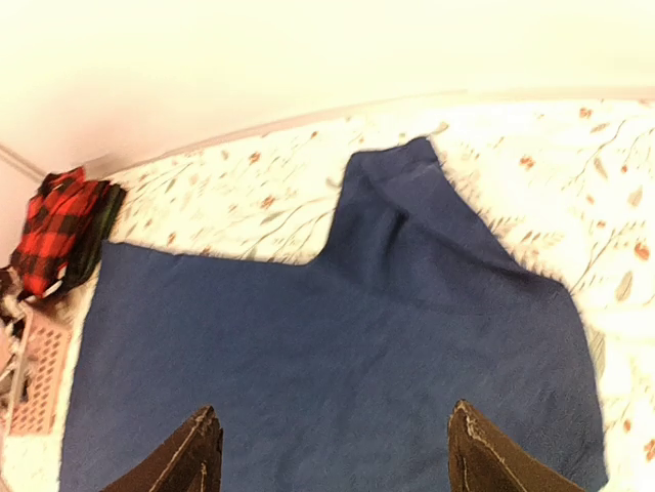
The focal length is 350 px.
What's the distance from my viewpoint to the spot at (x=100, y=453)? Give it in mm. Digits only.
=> 326
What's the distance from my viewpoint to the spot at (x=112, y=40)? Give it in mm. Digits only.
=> 310
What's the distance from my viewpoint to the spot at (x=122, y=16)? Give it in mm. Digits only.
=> 280
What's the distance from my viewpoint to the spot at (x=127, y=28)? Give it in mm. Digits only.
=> 295
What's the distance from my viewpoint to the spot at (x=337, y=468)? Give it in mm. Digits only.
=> 230
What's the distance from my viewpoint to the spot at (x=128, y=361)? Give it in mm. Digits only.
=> 363
